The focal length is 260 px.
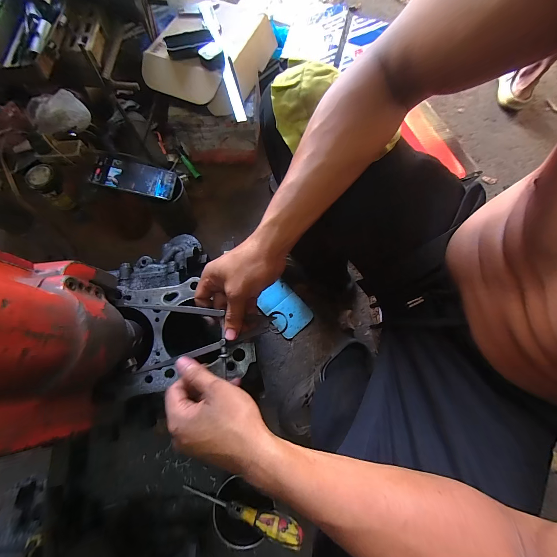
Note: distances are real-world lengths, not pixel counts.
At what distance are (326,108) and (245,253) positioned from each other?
0.593ft

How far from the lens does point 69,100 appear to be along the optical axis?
64.7cm

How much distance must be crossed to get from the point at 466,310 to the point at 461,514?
193 millimetres

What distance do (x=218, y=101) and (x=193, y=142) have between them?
5.97 inches

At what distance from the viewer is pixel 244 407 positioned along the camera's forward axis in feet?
0.823

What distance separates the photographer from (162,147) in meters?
0.798

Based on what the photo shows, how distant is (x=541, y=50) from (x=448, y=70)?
57 mm

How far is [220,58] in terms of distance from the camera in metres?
0.577

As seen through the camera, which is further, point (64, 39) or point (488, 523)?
point (64, 39)

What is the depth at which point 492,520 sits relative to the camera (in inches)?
8.13

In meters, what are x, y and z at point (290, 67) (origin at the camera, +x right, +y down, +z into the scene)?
(0.015, -0.271, 0.332)

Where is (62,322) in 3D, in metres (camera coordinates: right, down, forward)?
(-0.173, 0.035, 0.204)

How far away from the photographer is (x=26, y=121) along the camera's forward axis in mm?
695

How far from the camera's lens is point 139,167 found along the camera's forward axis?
22.49 inches

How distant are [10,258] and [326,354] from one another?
0.596m

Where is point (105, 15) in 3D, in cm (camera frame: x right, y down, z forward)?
(-33.9, -51.5, 50.1)

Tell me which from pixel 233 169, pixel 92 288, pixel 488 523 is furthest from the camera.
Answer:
pixel 233 169

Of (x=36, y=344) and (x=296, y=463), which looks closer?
(x=36, y=344)

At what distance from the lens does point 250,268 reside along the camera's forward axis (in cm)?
29.0

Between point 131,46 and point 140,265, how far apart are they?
2.596 ft

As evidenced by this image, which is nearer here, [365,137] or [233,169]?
[365,137]

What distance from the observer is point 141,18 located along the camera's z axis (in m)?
0.535

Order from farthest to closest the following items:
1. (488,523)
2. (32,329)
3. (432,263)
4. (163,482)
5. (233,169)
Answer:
(233,169) → (163,482) → (432,263) → (488,523) → (32,329)
